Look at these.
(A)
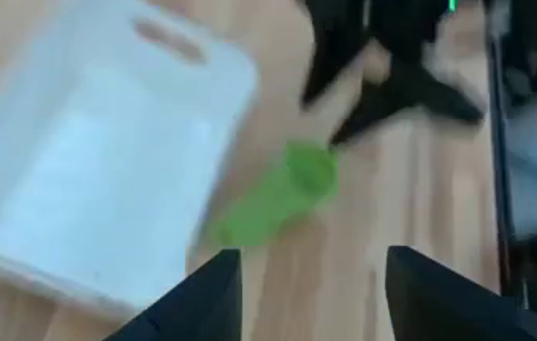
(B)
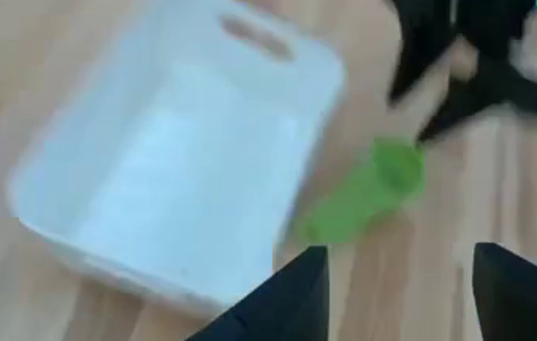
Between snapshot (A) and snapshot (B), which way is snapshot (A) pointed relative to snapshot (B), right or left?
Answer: right
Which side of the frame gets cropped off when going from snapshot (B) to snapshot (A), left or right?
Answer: left
